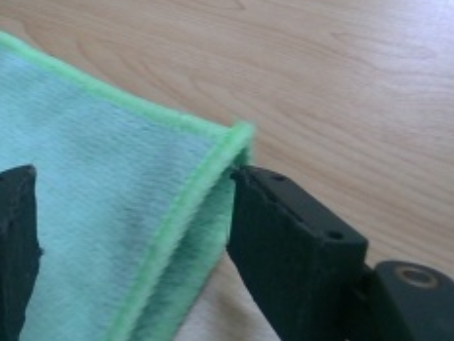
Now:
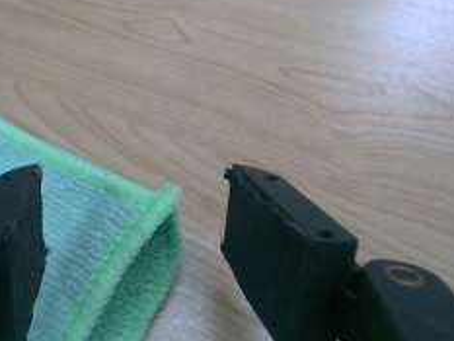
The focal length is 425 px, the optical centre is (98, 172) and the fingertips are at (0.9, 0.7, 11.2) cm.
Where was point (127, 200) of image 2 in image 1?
[204, 133]
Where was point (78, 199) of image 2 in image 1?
[155, 137]
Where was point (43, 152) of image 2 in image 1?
[117, 97]
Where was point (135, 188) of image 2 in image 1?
[210, 125]
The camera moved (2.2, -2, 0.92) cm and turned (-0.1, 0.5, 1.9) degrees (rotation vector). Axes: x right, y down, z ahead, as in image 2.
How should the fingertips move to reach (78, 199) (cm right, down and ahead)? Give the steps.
Same point in image 1: (155, 137)
Lens distortion: small
With the camera's turn undone = (155, 137) rotated by (0.1, -0.5, -1.9) degrees = (150, 134)
Shift in x = 150 − 78 = 72 px
Pixels from centre = 150 − 98 = 52 px
Depth = (focal length × move right − pixels from centre × move ahead) ÷ shift = (425 × 2.2 − 52 × 0.92) ÷ 72 = (935 − 47.84) ÷ 72 = 887.16 ÷ 72 = 12.3 cm
Right of the camera = (x − centre x) × depth ÷ focal length = (78 − 98) × 12.3 ÷ 425 = -0.6 cm
Down from the camera = (y − centre y) × depth ÷ focal length = (199 − 172) × 12.3 ÷ 425 = 0.8 cm
From the fingertips = (right, down, depth) − fingertips = (-0.6, 0.8, 12.3) − (0.9, 0.7, 11.2) = (-1.5, 0.1, 1.1) cm
Is that point where the fingertips would close? maybe
